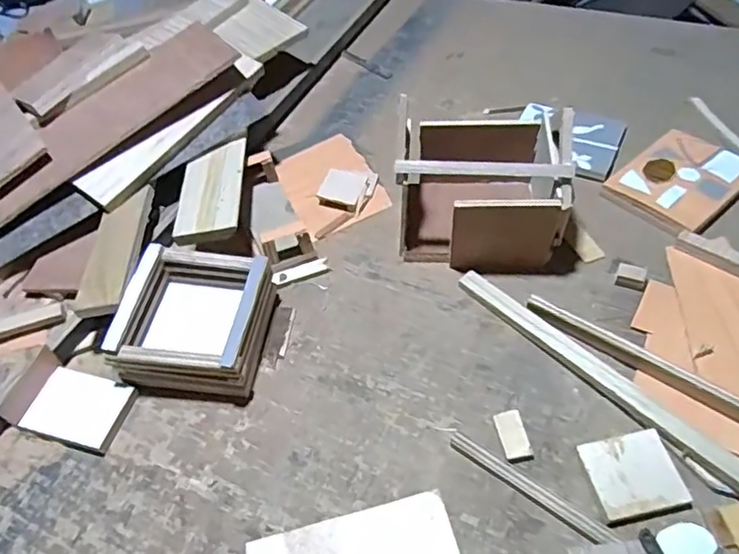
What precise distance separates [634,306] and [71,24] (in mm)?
984

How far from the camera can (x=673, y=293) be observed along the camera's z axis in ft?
2.152

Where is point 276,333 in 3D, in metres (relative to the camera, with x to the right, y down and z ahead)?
(-0.106, 0.063, 0.656)

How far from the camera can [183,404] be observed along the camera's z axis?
0.613 m

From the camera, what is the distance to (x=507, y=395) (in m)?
0.597

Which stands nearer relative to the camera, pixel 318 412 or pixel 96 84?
pixel 318 412

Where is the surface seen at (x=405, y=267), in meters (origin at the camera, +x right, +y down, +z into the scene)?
(0.044, -0.012, 0.713)

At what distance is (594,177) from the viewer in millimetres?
777

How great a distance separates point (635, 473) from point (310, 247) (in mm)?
419

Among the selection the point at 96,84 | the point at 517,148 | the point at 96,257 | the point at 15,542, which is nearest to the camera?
the point at 15,542

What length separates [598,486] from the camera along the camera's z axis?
1.729 ft

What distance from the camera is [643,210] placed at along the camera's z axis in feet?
2.397

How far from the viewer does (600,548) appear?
48.4 cm

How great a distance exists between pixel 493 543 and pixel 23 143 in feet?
2.350

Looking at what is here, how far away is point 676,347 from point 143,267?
572mm

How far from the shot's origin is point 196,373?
0.586m

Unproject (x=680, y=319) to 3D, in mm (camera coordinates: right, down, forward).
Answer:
(332, 45, 634)

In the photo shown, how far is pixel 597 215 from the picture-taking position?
0.750 metres

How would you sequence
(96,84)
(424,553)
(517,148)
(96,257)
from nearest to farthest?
(424,553)
(96,257)
(517,148)
(96,84)

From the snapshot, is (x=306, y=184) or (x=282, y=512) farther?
(x=306, y=184)

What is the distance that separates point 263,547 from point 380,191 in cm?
46.6

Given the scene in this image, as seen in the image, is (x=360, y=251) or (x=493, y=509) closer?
(x=493, y=509)

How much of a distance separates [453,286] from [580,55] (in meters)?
0.562
